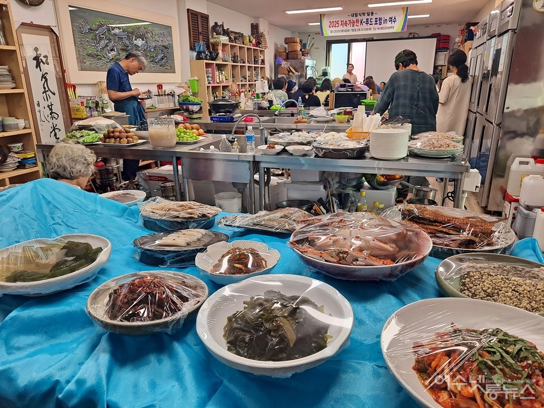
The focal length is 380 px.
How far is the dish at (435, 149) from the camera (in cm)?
245.8
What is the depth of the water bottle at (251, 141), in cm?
250.1
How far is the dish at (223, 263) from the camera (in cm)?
100.0
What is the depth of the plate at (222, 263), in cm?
100.0
